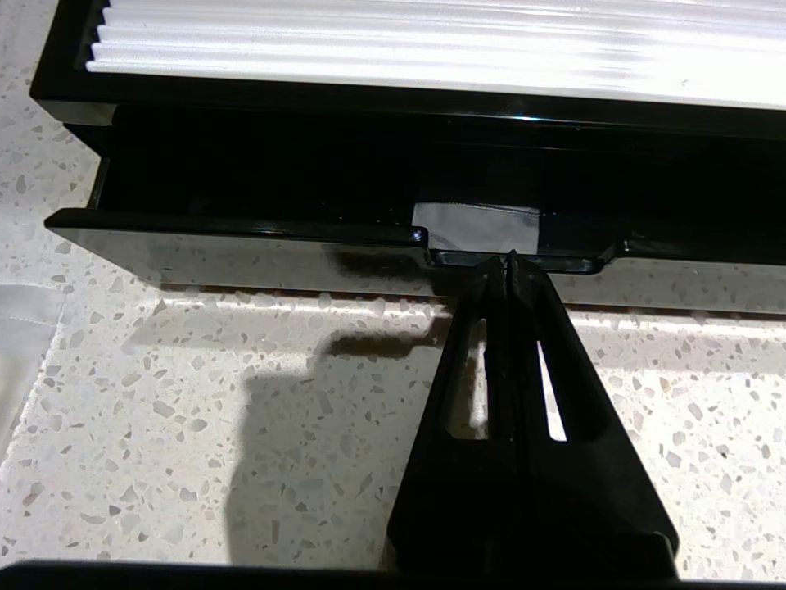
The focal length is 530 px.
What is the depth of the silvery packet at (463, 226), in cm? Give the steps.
Actual span ~ 3.7 cm
Endpoints: (416, 225), (538, 230)
Apparent span = sqrt((538 - 416)**2 + (230 - 225)**2) = 122 px
Distance from the camera = focal length * actual span / apparent span = 530 * 3.7 / 122 = 16.1 cm
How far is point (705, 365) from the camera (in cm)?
17.1
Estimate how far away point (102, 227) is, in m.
0.117
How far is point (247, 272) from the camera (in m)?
0.144
